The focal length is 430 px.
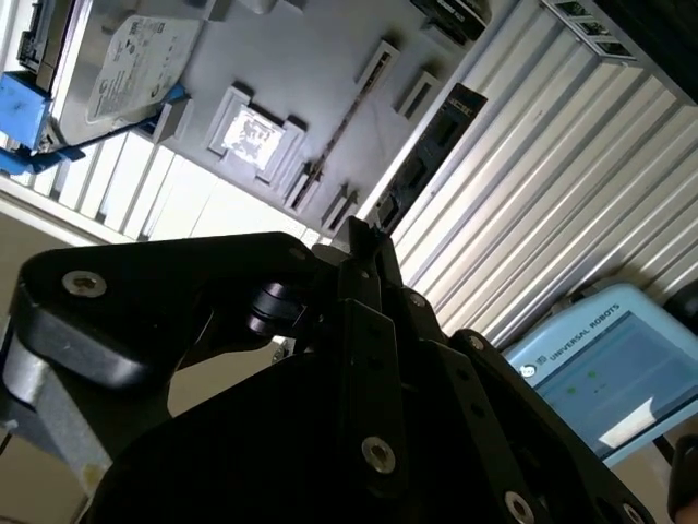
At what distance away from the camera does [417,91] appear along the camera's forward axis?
1.003ft

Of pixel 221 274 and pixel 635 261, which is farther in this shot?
pixel 635 261

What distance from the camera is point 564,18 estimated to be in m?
0.29

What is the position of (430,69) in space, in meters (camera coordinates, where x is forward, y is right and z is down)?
(0.315, 0.060, -0.141)

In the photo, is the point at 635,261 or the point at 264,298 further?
the point at 635,261

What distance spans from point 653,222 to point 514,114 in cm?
17.1

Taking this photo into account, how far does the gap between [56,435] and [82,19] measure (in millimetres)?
181

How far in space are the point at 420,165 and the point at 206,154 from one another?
248 mm

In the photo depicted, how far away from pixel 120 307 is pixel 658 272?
47.8cm

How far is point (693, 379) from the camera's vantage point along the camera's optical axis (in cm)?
43.2

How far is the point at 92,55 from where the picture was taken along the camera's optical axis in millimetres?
193

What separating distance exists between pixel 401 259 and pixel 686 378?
318 mm

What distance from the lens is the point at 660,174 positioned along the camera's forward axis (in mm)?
366

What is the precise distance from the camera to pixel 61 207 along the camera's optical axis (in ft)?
1.23

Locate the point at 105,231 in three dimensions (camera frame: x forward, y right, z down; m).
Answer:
(0.388, -0.220, -0.027)

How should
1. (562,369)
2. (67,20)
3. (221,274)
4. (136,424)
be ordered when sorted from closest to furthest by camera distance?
(136,424)
(221,274)
(67,20)
(562,369)

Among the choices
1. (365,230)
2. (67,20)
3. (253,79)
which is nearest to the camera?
(365,230)

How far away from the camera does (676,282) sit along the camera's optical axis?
416 mm

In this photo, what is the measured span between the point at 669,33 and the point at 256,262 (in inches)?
8.23

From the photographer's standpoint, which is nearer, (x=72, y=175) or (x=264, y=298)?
(x=264, y=298)

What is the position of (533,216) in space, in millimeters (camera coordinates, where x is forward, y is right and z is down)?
(381, 165, -40)

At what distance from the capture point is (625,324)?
39.6cm

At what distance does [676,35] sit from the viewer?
18.7cm
